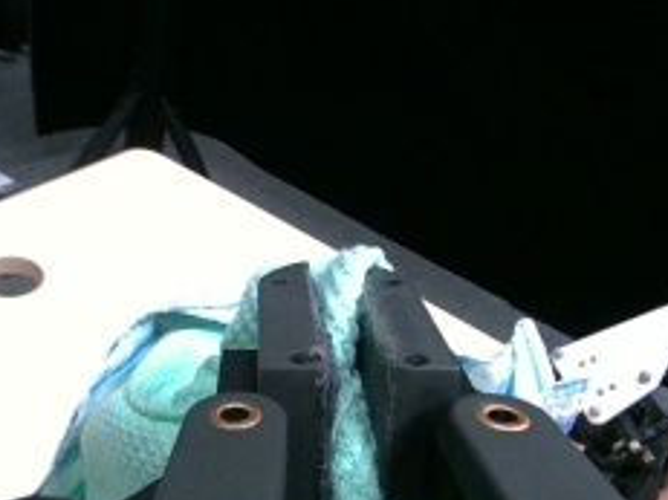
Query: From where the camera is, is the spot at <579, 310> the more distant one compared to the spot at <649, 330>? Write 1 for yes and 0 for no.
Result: 1
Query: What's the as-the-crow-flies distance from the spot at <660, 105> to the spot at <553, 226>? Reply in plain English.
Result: Measured in 3D, the distance from the spot at <660, 105> to the spot at <553, 226> is 0.29 m.
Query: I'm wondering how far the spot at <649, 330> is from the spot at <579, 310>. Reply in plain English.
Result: The distance from the spot at <579, 310> to the spot at <649, 330> is 1.05 m.
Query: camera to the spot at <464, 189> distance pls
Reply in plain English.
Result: Seen from the camera, the spot at <464, 189> lies at a depth of 1.39 m.
